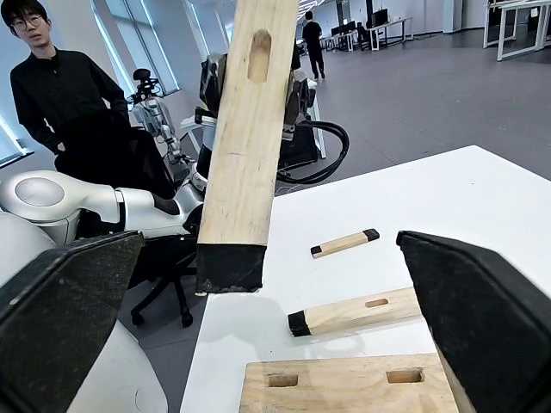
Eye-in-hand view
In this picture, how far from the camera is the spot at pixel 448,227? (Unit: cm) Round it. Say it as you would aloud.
Forty-eight centimetres

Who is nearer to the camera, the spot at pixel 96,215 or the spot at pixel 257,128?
The spot at pixel 257,128

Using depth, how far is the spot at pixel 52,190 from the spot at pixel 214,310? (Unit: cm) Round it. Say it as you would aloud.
Twenty-nine centimetres

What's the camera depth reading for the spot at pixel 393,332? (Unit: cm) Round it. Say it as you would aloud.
Thirty-three centimetres

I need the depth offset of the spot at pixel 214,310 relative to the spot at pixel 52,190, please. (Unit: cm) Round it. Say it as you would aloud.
Sixteen centimetres

